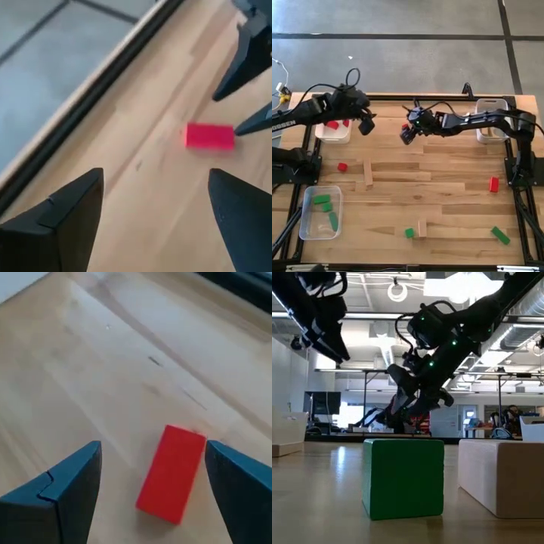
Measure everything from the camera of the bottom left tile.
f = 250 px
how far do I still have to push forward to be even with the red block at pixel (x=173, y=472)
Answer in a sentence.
It's 0.044 m.
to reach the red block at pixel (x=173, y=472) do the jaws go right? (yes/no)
Yes
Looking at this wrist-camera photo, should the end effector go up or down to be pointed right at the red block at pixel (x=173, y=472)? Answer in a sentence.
Go down to aim at the red block at pixel (x=173, y=472).
